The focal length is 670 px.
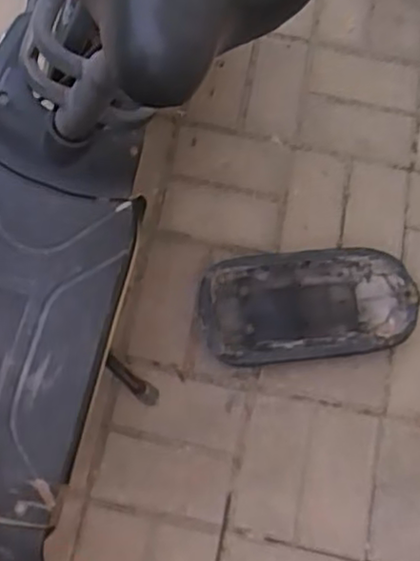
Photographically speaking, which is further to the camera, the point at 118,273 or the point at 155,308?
the point at 155,308

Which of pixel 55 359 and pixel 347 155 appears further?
pixel 347 155

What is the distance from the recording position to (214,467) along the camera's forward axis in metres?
1.03

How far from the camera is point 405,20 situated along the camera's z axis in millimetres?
1255

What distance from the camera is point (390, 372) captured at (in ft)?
3.58

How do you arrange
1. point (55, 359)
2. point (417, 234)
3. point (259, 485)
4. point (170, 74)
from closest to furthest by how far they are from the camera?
point (170, 74), point (55, 359), point (259, 485), point (417, 234)

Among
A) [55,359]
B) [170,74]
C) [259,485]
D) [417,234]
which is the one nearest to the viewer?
[170,74]

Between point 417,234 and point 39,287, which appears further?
point 417,234

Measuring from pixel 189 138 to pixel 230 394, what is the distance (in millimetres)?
429

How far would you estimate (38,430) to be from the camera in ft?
2.47

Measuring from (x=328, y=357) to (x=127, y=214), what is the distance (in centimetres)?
40.8

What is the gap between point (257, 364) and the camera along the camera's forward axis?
3.423 feet

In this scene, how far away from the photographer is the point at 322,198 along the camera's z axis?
115.2cm

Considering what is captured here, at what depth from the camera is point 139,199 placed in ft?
2.81

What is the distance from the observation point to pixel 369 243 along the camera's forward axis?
1135 millimetres

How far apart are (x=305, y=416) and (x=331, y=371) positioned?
0.271 ft

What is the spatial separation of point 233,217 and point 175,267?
133 millimetres

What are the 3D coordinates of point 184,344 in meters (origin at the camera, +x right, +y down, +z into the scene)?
(-0.041, 0.098, 1.068)

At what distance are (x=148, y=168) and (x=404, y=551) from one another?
0.69 metres

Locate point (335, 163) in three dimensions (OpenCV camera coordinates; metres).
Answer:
(0.219, -0.204, 1.170)

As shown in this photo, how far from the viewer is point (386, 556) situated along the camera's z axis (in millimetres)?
1040

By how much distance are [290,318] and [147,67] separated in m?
0.71

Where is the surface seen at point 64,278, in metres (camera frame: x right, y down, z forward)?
(-0.172, -0.003, 0.788)
